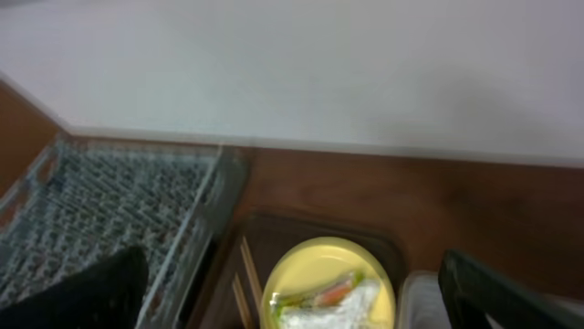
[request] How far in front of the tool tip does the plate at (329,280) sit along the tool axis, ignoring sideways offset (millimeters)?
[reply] 266
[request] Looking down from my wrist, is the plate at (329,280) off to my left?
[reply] No
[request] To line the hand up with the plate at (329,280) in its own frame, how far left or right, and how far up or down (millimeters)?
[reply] right: 60, then down: 279
